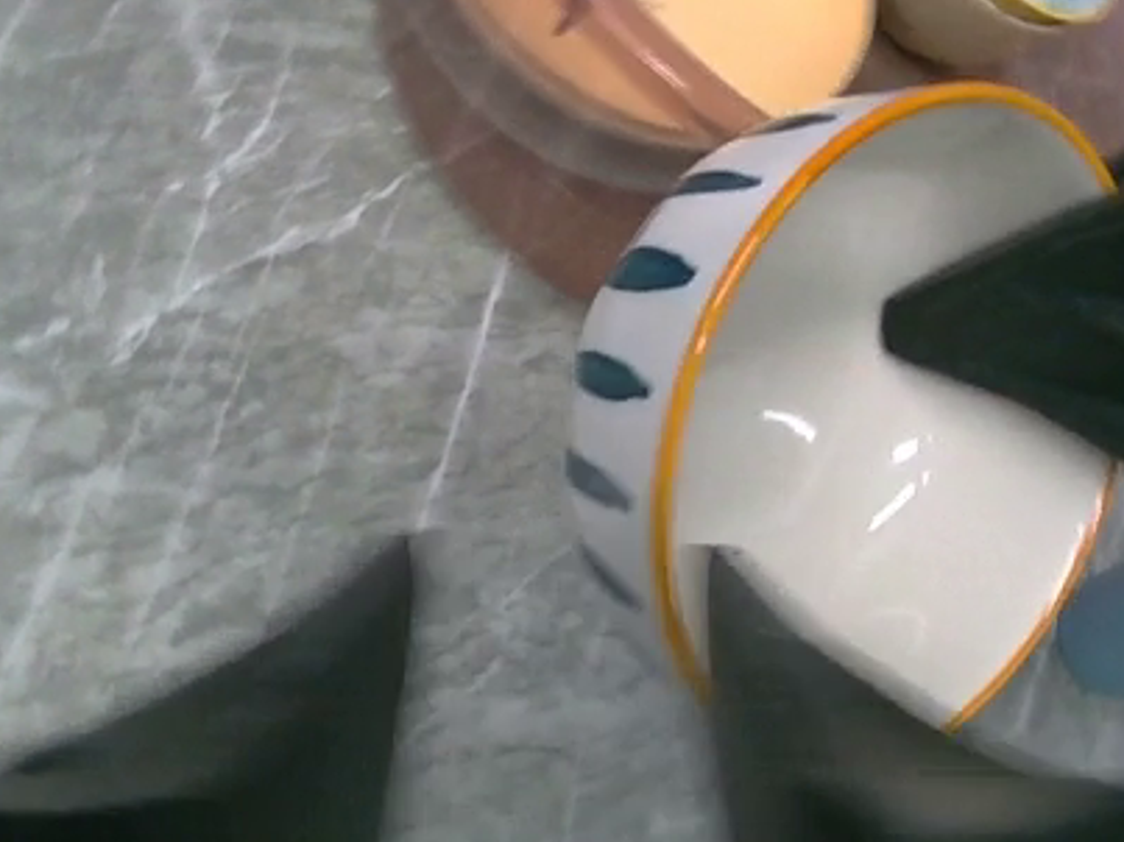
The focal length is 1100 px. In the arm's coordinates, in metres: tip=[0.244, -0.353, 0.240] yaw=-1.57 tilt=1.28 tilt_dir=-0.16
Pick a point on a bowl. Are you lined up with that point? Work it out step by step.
Bowl: pixel (919, 517)
Spot straight below the gripper: (242, 716)
Error right in the image ≈ 0.089 m
Error up in the image ≈ 0.027 m
Image right, in the arm's axes = (cos(yaw), sin(yaw)) = (cos(-1.57), sin(-1.57)) = (0.001, -1.000)
Image up, in the arm's axes = (-sin(yaw), cos(yaw)) = (1.000, 0.001)
Move = error right × image right + error up × image up = 0.089 × (0.001, -1.000) + 0.027 × (1.000, 0.001) = (0.027, -0.089) m
New position = tip + move = (0.244, -0.353) + (0.027, -0.089) = (0.271, -0.442) m
Distance to move = √(0.027² + (-0.089)²) = 0.093 m
Lined up (within 0.02 m)? 0.093 ≥ 0.02, so no
